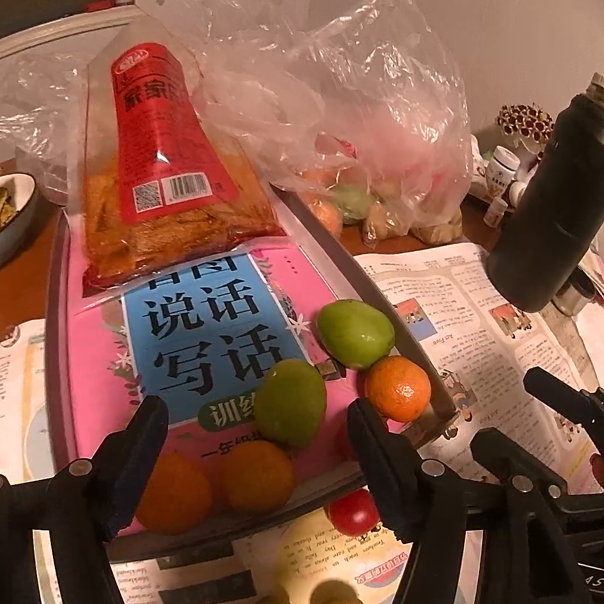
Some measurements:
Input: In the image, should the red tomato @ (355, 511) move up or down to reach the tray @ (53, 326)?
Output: up
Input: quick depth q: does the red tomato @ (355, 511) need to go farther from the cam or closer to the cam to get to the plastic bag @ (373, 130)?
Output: farther
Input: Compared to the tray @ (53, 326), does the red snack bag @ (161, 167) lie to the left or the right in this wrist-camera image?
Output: right
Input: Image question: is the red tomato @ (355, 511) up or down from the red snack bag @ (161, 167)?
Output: down
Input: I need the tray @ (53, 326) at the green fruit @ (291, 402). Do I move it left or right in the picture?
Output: right
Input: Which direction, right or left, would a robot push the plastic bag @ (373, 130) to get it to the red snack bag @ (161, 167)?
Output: left
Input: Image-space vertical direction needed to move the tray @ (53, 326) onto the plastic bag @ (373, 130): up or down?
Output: up
